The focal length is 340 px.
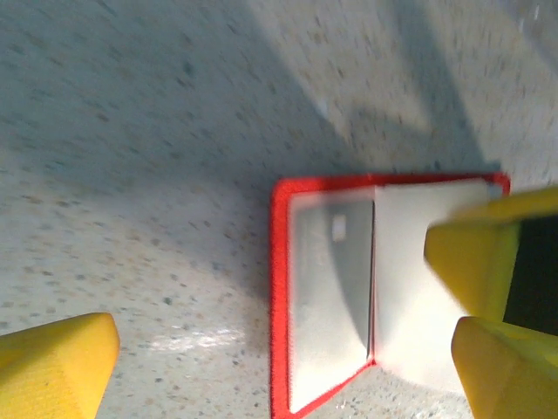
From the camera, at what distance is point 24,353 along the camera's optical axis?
0.223ft

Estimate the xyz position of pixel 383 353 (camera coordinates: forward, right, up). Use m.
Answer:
(0.189, 0.058, -0.081)

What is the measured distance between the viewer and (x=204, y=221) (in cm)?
15.8

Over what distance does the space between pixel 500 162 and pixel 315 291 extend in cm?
13.4

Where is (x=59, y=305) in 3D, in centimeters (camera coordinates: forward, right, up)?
(14.8, -9.6, -4.3)

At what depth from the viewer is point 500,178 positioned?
0.639 feet

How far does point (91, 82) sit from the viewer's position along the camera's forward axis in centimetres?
13.8

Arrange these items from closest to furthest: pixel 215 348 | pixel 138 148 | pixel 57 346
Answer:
pixel 57 346 → pixel 138 148 → pixel 215 348

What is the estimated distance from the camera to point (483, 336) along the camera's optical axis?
0.081m

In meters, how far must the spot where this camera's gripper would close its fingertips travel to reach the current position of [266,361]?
0.095

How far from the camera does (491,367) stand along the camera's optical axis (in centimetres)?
7.8

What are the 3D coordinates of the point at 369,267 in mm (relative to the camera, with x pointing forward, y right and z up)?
(178, 47, -31)

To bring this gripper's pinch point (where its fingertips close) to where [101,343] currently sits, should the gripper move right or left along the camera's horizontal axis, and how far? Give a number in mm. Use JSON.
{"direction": "left", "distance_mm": 47}

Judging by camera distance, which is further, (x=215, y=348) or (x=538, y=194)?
(x=215, y=348)

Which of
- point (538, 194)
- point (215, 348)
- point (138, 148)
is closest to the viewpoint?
point (538, 194)

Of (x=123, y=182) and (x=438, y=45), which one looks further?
(x=438, y=45)

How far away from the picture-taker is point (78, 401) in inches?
3.05

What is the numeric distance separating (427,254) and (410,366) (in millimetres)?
99

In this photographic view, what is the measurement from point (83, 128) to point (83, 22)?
0.042 m

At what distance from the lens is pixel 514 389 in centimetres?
7.1

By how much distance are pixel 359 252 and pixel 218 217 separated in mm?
73

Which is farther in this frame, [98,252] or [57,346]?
[98,252]

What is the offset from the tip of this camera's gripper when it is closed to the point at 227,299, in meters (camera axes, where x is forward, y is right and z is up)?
(0.073, -0.027, -0.010)

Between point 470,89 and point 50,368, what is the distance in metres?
0.213

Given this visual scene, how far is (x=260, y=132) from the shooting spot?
6.24 inches

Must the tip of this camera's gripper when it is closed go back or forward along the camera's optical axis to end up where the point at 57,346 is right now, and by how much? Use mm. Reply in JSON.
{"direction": "back", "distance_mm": 23}
